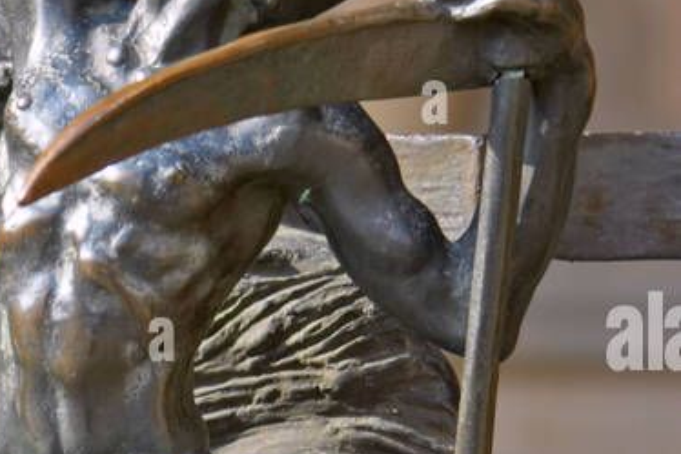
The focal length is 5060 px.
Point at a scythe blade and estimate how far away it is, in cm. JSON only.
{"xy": [277, 81], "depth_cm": 94.5}
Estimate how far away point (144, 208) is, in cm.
96.8
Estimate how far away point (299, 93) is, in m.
0.95
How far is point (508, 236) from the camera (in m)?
0.96
